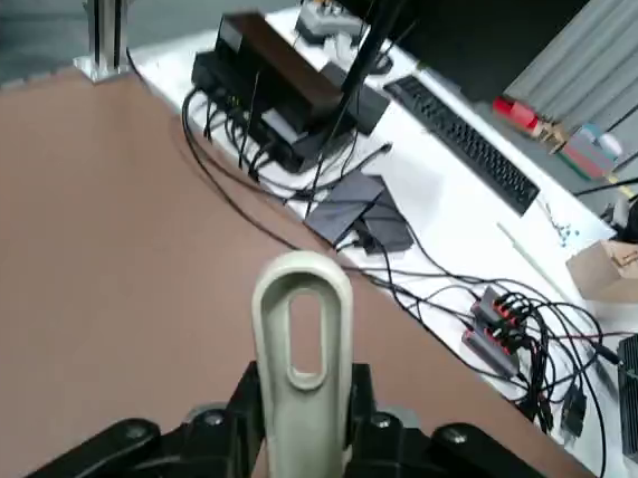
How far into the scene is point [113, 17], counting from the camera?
Approx. 650 mm
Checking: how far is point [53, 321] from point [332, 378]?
Approx. 447 mm
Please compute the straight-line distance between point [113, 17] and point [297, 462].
Approx. 712 mm
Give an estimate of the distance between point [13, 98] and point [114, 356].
Approx. 410 mm
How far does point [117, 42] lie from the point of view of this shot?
Approx. 692 mm
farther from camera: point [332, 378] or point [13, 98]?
Point [13, 98]
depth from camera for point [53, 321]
Approx. 472 mm
